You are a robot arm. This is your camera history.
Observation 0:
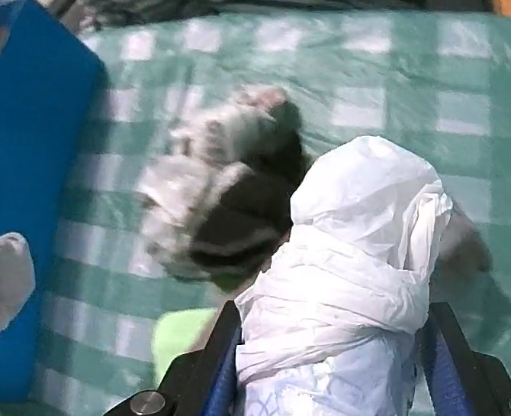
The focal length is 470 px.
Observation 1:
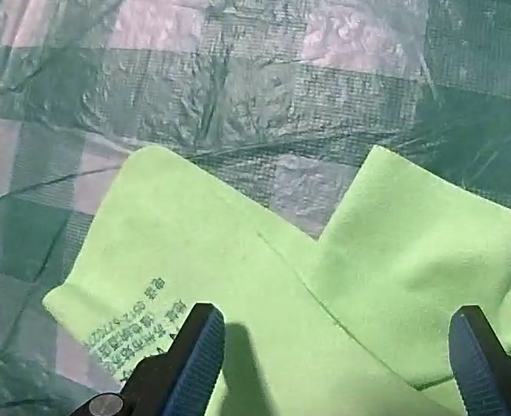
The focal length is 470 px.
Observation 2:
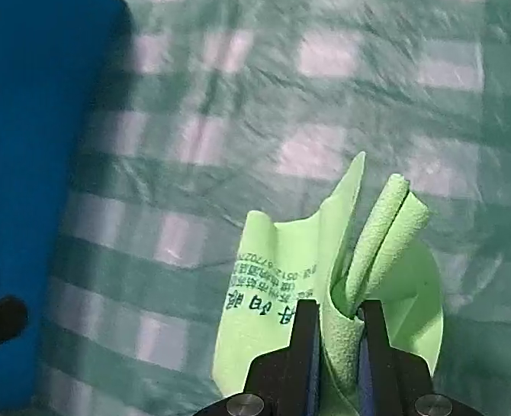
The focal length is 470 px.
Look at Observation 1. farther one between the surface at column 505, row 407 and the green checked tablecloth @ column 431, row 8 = green checked tablecloth @ column 431, row 8
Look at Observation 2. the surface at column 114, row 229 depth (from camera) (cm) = 29.1
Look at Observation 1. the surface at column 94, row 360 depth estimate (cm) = 14.9
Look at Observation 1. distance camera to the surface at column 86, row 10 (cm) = 16.1
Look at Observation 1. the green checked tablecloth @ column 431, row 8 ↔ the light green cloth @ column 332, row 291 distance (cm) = 8.8
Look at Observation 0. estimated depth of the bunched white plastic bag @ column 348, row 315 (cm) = 9.2
